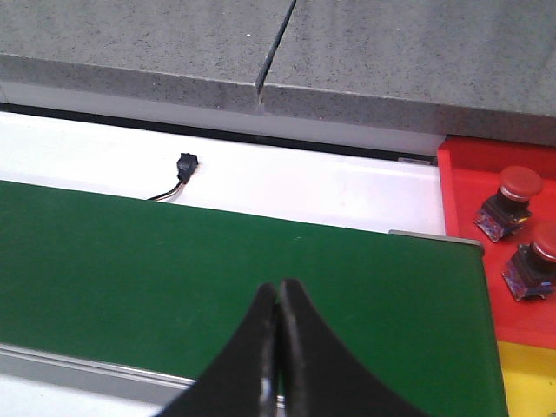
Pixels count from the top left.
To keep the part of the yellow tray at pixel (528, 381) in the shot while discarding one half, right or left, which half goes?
Left
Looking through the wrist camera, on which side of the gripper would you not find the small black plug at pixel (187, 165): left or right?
Right
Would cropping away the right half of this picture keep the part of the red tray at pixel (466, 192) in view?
No
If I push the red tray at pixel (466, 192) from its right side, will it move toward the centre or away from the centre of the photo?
Toward the centre
